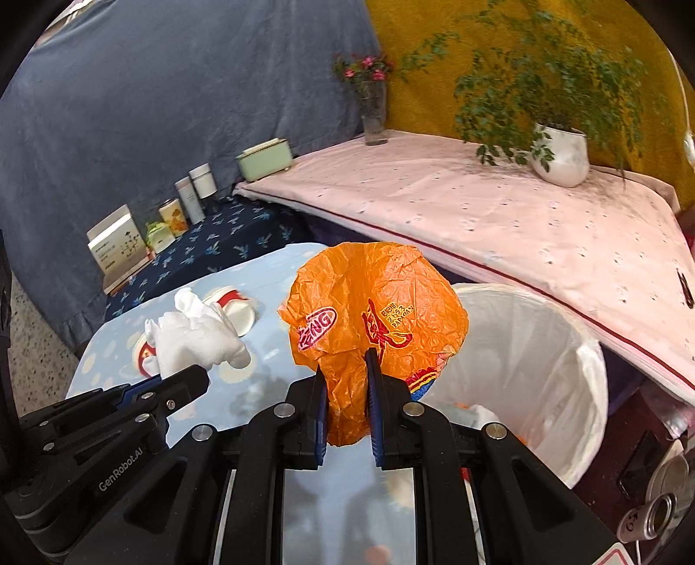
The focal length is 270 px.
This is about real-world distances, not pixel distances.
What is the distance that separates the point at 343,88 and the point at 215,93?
1.803ft

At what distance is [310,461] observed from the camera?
0.066 metres

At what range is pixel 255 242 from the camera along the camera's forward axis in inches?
30.54

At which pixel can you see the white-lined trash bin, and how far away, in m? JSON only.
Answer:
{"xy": [543, 370], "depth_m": 0.269}

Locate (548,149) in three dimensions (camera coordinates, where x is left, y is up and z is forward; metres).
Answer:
(-0.429, 0.307, 0.398)

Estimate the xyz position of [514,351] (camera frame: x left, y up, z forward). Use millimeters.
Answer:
(-228, -83, 316)

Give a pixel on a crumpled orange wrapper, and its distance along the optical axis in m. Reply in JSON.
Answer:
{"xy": [374, 304], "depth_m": 0.120}

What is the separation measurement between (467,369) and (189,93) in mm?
1165

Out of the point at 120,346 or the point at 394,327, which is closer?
the point at 394,327

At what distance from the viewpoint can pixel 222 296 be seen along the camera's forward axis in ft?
1.213

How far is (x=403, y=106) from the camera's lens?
92.7cm

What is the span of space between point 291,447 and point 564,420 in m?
0.297

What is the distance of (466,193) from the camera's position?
1.526ft

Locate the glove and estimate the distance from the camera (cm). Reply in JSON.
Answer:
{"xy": [191, 335], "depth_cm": 13.8}

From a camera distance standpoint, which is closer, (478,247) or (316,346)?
(316,346)

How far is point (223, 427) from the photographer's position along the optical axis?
237 mm

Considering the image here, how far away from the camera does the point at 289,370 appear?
0.283 m

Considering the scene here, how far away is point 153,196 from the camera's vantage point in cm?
77.1

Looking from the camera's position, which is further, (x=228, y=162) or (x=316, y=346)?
(x=228, y=162)

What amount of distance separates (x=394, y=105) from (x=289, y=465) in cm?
124.7
